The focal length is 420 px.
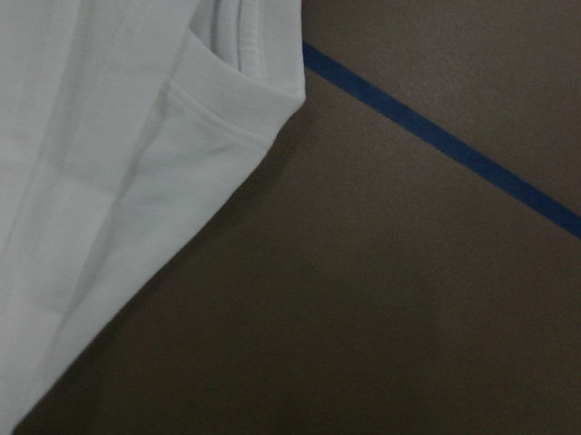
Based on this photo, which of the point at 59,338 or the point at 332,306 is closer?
the point at 59,338

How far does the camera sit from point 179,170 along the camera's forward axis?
16.9 centimetres

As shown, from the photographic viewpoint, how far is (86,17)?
0.551 feet

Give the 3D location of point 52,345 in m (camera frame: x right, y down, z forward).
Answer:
(-0.087, 0.047, 0.152)

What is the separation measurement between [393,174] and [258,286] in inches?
3.05

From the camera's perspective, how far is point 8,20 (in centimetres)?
16.2

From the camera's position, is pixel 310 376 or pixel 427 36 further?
pixel 427 36

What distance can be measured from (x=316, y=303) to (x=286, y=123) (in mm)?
78

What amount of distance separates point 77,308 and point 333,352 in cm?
10.1

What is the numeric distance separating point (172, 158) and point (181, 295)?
5.5 cm

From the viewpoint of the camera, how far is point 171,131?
0.17 m

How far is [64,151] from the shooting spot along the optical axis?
0.525ft

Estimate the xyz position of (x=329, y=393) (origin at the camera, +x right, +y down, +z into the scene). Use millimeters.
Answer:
(15, 73, 172)

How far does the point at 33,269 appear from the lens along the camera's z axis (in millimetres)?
153

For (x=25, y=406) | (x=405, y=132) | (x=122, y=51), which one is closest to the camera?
(x=25, y=406)

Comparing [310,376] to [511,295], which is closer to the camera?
[310,376]

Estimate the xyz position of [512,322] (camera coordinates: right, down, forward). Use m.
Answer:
(0.101, 0.049, 0.192)

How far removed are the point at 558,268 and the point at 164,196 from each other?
18.4 centimetres

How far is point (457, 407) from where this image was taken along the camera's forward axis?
7.17 inches

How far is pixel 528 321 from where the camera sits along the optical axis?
0.636ft

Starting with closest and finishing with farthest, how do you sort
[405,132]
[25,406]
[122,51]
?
[25,406]
[122,51]
[405,132]

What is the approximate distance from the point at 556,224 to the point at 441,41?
104mm

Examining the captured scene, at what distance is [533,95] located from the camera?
0.20 m
